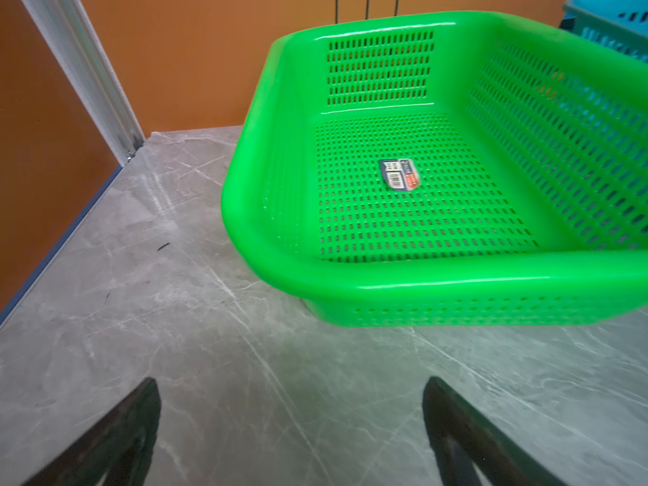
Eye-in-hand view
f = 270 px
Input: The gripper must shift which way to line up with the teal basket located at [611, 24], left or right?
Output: right
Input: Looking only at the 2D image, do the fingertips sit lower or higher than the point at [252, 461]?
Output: higher
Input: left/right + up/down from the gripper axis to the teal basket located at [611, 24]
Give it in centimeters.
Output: 27 to the right / 14 up
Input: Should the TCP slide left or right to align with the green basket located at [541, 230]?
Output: right
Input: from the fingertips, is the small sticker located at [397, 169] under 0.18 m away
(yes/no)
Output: no
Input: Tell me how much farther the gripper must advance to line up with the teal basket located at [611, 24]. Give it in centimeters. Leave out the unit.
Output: 22
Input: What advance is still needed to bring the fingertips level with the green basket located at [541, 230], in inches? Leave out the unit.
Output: 5
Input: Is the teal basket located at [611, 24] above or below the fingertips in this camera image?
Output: above
